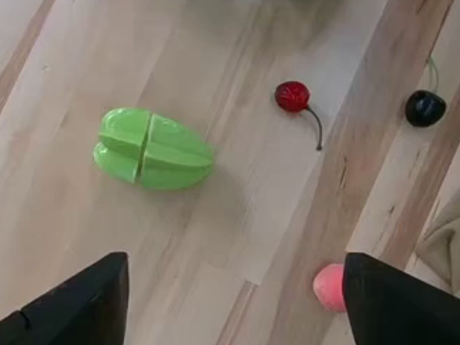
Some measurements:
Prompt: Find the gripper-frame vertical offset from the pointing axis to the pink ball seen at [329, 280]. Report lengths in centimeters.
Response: Down by 10.1 centimeters

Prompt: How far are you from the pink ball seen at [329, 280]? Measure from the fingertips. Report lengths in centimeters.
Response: 21.3 centimeters

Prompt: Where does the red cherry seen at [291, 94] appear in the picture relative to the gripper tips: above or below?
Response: Above

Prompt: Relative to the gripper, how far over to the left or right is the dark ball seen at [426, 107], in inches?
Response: Right by 5.5 inches

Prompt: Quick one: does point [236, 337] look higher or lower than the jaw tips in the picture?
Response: Lower

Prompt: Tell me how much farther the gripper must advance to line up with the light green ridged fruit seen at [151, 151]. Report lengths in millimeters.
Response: 185 millimeters

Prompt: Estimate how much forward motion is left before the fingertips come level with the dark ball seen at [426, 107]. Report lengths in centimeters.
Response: 21.7 centimeters

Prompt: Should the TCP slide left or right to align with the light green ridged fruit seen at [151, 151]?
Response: Left

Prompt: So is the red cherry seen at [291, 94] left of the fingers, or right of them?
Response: Right

